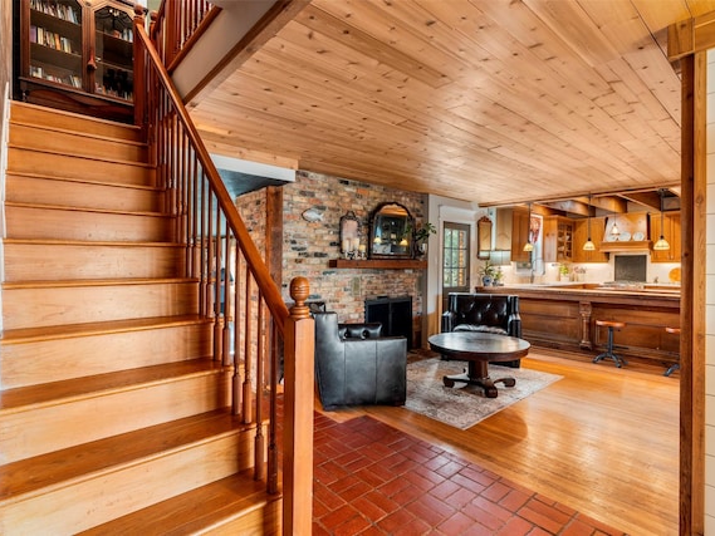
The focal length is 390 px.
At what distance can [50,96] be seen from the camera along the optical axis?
3.92m

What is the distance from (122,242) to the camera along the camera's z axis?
2183 mm

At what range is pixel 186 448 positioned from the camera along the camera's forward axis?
155cm

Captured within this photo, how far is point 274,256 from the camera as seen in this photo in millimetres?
4567

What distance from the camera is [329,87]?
2519 millimetres

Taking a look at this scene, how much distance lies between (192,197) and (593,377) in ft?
16.4

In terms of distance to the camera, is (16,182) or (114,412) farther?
(16,182)

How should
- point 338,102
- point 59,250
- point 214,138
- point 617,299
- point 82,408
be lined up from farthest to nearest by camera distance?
point 617,299
point 214,138
point 338,102
point 59,250
point 82,408

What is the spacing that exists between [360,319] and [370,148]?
2.46 metres

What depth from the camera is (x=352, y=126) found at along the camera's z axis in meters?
3.25

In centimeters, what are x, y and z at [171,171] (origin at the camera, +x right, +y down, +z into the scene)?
(-128, -67, 262)

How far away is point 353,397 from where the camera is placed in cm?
366

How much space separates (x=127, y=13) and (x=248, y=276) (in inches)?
181

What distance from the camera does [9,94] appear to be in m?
2.64

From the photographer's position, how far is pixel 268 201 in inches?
183

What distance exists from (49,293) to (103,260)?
351 mm

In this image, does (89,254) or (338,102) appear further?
(338,102)

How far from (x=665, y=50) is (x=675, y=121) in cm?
137

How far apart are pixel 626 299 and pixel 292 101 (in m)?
5.45

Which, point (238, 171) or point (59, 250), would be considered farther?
point (238, 171)

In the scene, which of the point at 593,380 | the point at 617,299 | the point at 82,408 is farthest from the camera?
the point at 617,299

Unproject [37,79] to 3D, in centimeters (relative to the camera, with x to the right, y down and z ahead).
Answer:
(-326, -192, 383)

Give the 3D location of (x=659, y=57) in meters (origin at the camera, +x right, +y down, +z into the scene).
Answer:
(1.65, -1.16, 2.16)
